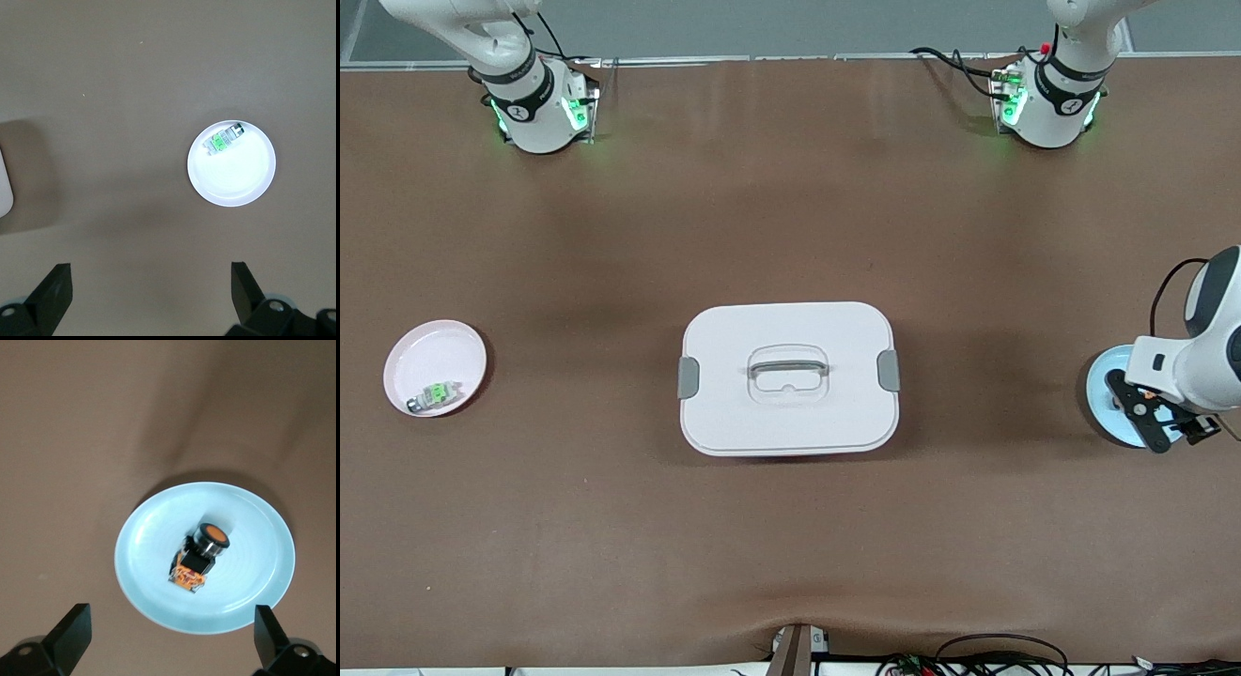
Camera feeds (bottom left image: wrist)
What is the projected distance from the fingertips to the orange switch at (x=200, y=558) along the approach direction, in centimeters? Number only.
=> 10.5
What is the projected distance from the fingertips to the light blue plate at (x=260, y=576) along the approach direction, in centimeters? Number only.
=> 14.1
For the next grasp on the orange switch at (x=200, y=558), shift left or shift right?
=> right
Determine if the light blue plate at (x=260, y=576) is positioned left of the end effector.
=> no
